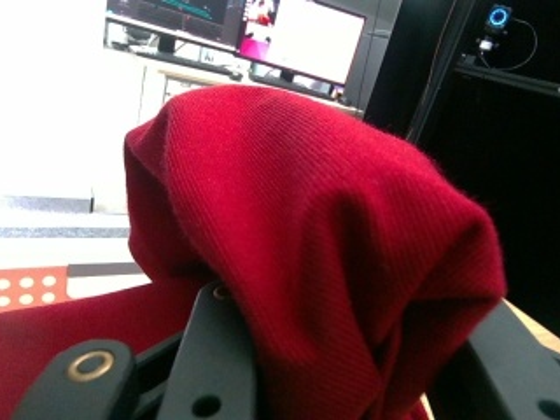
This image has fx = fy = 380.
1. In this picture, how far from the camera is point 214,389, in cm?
5.7 centimetres
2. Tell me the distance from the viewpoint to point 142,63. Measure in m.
1.513 metres
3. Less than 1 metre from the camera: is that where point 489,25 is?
no
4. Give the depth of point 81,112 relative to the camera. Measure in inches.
66.8 inches
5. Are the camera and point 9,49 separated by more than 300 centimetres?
no
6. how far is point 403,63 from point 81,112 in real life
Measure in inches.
55.0 inches
